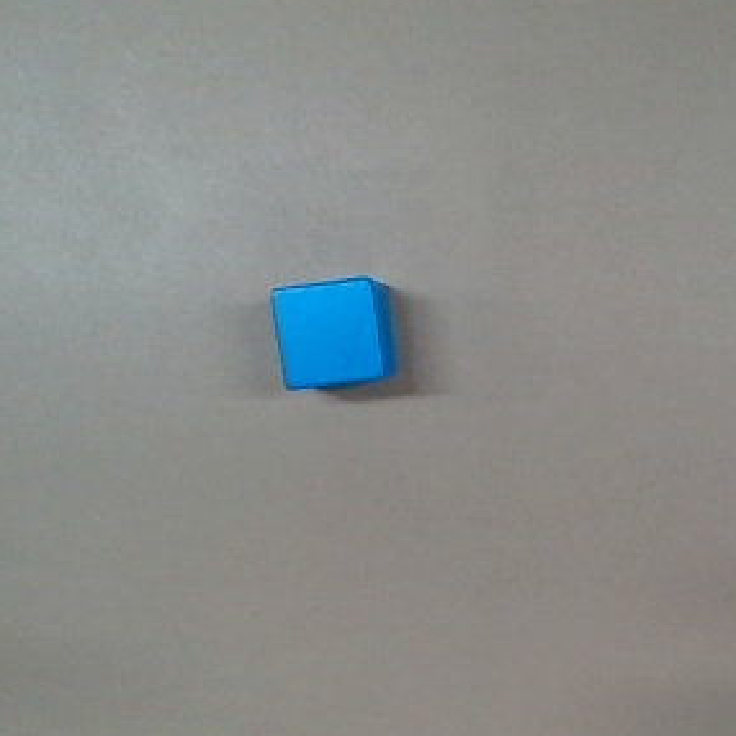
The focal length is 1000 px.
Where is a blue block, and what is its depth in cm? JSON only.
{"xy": [333, 325], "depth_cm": 47.8}
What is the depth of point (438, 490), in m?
0.540
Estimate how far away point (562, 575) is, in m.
0.547
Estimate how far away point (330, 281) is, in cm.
52.1
